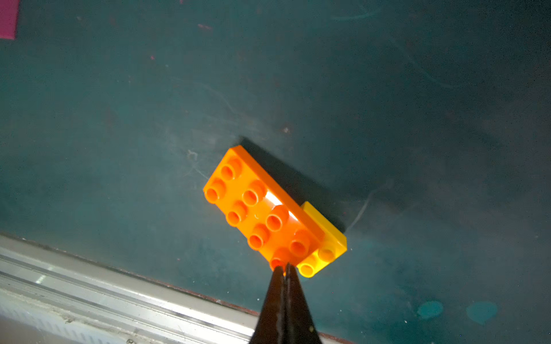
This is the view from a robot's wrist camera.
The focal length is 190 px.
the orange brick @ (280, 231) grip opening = 3.1 cm
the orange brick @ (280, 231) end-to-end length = 6.0 cm
